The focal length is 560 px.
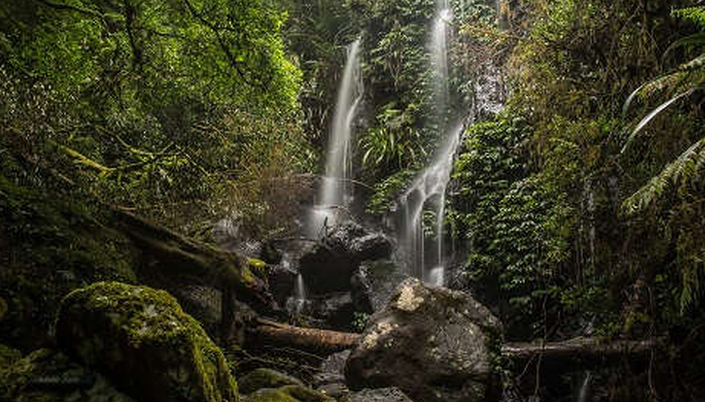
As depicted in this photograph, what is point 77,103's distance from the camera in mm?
7143

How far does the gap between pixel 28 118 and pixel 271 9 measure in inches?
146

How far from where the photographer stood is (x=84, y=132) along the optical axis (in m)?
7.94

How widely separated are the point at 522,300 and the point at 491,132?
3.74m

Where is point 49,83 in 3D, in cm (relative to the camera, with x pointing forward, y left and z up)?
(684, 390, 152)

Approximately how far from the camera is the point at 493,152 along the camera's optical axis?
11.5 metres

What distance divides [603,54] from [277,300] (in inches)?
278

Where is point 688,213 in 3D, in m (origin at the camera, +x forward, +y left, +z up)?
(5.13, -2.80, -0.10)

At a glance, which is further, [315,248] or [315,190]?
[315,190]

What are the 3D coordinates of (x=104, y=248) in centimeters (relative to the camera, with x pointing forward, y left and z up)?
(655, 300, -58)

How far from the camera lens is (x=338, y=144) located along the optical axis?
1743cm

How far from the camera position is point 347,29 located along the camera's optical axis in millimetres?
19678

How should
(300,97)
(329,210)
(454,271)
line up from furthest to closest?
(300,97)
(329,210)
(454,271)

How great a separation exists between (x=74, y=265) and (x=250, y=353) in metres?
3.11

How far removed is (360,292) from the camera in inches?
452

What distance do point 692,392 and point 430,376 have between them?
8.22 feet

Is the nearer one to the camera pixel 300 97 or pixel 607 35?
pixel 607 35

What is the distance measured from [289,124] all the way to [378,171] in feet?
15.4

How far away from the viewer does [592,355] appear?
7.15 metres

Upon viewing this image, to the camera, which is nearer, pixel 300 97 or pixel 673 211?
pixel 673 211

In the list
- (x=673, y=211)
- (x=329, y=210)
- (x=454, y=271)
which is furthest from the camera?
(x=329, y=210)

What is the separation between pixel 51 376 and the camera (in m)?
3.81

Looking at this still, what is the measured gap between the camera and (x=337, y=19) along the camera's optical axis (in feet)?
66.9
